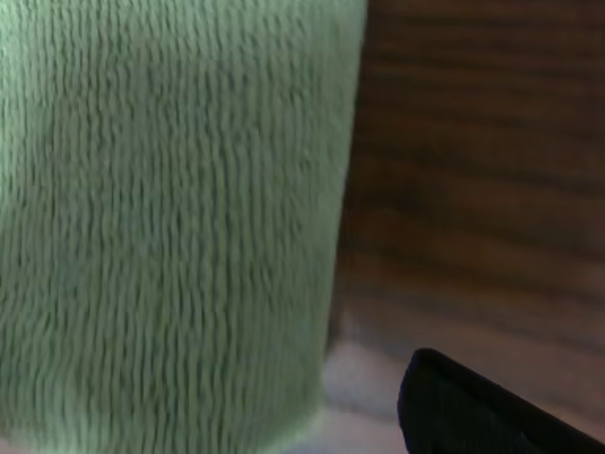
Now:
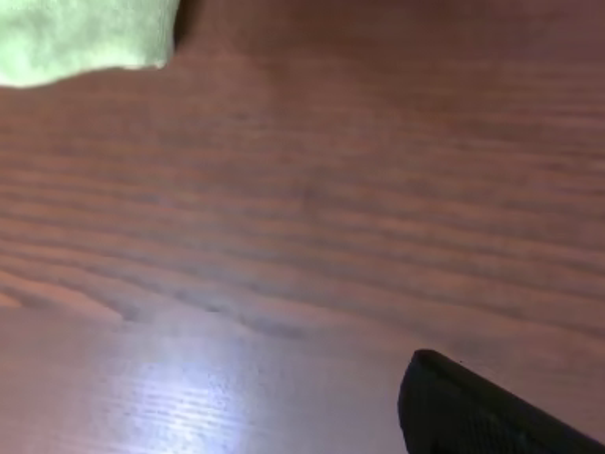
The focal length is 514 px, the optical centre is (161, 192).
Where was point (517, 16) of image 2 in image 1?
out of view
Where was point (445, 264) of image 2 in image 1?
out of view
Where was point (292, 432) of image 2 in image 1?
out of view
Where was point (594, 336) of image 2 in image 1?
out of view
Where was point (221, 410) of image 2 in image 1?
out of view
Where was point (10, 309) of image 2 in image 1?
out of view
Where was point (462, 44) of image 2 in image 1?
out of view
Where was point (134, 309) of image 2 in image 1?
hidden
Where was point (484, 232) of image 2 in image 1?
out of view
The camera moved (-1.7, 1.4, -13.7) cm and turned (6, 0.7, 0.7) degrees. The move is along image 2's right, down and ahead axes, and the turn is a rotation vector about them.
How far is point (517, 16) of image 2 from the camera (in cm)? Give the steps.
Same point in image 1: out of view, so can't triangulate
Depth by eye ≈ 22.6 cm
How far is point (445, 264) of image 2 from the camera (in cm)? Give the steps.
Same point in image 1: out of view, so can't triangulate
Depth by eye ≈ 23.4 cm
